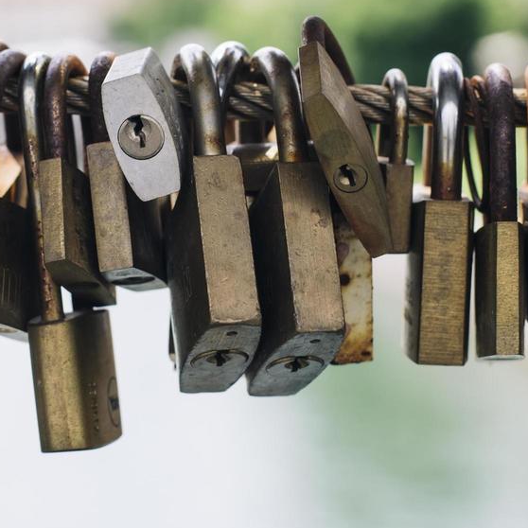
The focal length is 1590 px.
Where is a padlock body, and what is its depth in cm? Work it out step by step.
Location: (211, 277)
Endpoints: (211, 155), (214, 389)
Size in pixels = sqrt((214 - 211)^2 + (389 - 155)^2) = 234 px
True size ≈ 4.4 cm
Depth = focal length * true size / size in pixels = 1590 * 4.4 / 234 = 29.9 cm
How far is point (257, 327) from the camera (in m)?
0.29
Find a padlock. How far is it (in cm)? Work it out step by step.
Location: (61, 330)
Endpoints: (6, 52), (83, 450)
Size in pixels = sqrt((83 - 6)^2 + (450 - 52)^2) = 405 px
True size ≈ 8.1 cm
Depth = focal length * true size / size in pixels = 1590 * 8.1 / 405 = 31.8 cm
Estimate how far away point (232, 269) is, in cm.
29.2
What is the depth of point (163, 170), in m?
0.30
